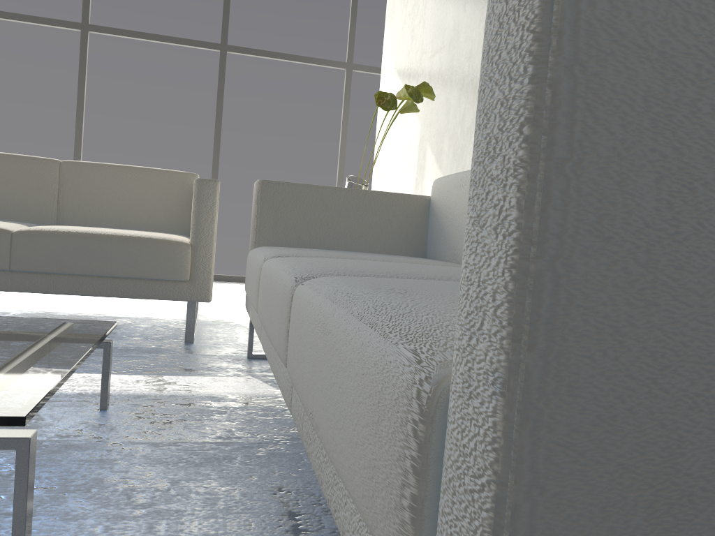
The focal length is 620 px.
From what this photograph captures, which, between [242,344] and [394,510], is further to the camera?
[242,344]

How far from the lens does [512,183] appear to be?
0.92ft

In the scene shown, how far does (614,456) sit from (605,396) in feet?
0.10

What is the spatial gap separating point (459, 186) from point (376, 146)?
6.69 feet

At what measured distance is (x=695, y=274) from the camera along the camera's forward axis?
290 mm

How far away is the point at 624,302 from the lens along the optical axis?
282mm

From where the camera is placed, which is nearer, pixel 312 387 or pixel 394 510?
pixel 394 510

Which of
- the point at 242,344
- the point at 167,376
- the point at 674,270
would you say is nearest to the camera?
the point at 674,270

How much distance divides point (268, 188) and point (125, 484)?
1178 millimetres

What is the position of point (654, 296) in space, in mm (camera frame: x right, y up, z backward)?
(137, -13, -286)

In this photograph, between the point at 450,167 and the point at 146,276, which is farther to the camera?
the point at 450,167

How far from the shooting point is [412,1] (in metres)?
3.30

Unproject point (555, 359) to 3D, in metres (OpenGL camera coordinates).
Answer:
(0.09, -0.04, -0.28)

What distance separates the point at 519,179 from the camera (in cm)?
28

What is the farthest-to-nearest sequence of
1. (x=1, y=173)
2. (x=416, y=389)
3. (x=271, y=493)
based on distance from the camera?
(x=1, y=173)
(x=271, y=493)
(x=416, y=389)

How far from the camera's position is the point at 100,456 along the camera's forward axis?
1114 millimetres

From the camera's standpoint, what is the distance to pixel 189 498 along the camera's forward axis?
3.19ft

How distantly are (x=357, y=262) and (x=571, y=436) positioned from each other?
96 centimetres

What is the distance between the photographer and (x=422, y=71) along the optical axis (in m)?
3.05

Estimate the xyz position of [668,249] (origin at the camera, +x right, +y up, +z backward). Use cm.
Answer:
(14, 1, -28)

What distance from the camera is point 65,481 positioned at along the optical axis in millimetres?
995

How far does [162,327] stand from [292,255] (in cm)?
120

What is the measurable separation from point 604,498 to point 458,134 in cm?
237
